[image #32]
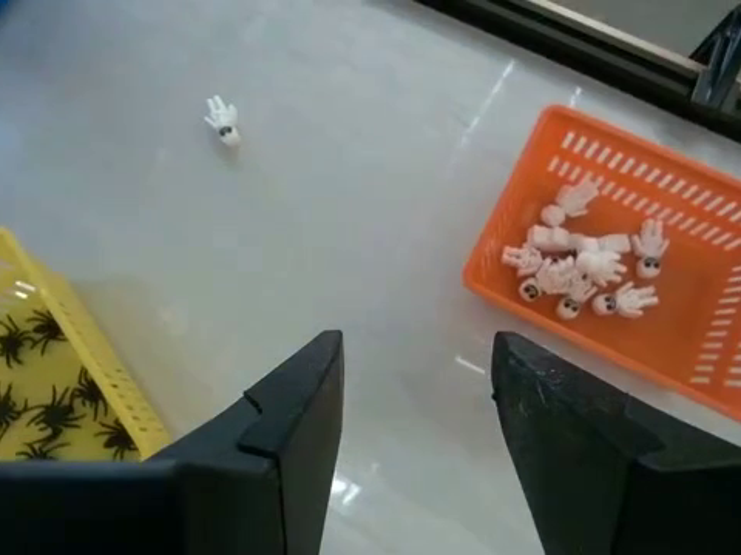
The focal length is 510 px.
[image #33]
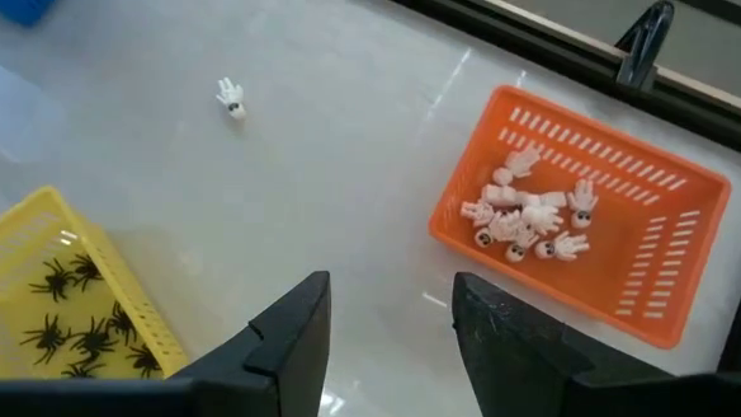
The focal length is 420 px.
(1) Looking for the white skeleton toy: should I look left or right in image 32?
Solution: Left
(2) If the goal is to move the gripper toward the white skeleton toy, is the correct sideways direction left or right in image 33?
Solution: Left
